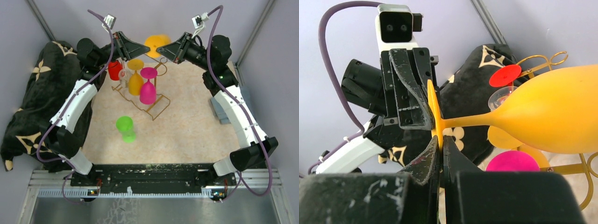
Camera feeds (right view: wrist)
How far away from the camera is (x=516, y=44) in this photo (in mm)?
777

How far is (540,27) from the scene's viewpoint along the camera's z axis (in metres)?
0.601

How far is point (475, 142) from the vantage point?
2.227 feet

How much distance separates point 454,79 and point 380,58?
50.4 centimetres

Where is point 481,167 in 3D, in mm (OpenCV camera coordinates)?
(127, 207, 705)

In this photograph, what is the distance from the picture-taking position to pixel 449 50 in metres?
0.768

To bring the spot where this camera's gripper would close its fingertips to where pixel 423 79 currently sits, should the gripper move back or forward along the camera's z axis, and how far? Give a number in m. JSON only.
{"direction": "forward", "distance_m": 0.065}

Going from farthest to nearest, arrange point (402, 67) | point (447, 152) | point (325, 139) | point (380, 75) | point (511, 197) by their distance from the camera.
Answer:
point (325, 139), point (380, 75), point (402, 67), point (447, 152), point (511, 197)

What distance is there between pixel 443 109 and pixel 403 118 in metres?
0.458

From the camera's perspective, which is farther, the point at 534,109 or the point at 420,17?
the point at 420,17

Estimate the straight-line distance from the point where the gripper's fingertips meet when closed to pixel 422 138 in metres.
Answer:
0.551

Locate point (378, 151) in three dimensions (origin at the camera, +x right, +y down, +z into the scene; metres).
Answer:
(-0.143, 0.078, 0.375)

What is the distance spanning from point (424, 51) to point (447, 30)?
0.562m

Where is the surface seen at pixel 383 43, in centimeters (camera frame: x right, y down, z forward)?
(-8.6, -9.2, 24.0)

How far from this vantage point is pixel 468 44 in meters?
0.787

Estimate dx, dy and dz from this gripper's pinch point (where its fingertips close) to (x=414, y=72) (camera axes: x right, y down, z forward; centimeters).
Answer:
(-3.8, -7.0, 7.4)

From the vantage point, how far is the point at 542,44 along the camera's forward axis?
0.655m

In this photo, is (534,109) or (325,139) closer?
(534,109)

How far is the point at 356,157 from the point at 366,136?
0.226ft

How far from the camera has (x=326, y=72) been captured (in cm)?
64.4

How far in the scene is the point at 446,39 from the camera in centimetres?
74.7

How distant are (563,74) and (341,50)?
703 millimetres

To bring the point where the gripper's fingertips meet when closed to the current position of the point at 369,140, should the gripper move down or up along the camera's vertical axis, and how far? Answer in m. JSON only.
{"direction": "down", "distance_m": 0.034}

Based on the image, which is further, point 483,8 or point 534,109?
point 483,8

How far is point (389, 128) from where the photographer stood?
12.99 inches

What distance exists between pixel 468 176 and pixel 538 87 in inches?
5.48

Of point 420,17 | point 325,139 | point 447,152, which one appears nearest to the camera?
point 447,152
